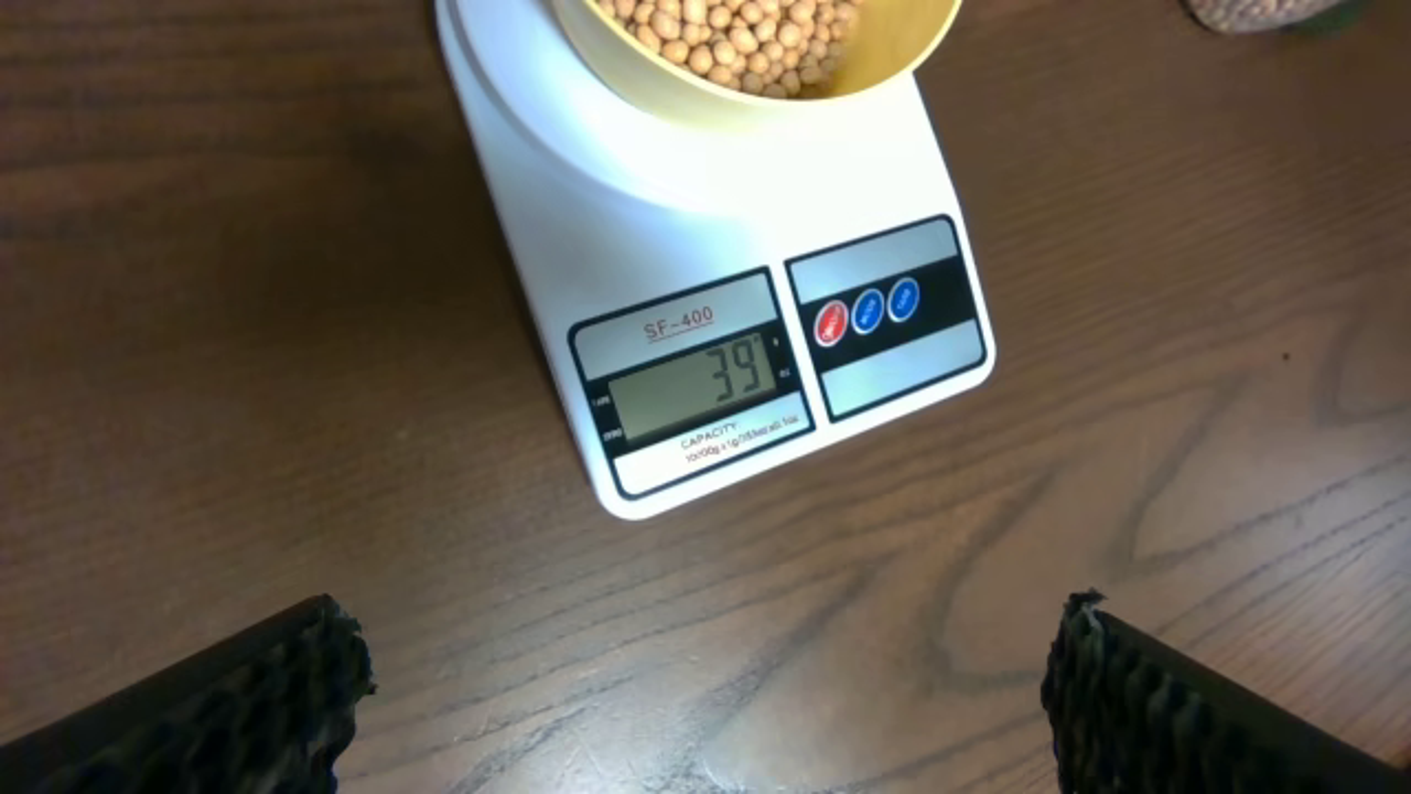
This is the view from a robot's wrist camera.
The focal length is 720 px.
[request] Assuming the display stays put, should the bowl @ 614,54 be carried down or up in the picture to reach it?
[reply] Down
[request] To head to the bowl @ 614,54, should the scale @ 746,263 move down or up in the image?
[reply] Up
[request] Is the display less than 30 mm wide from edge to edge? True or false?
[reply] True
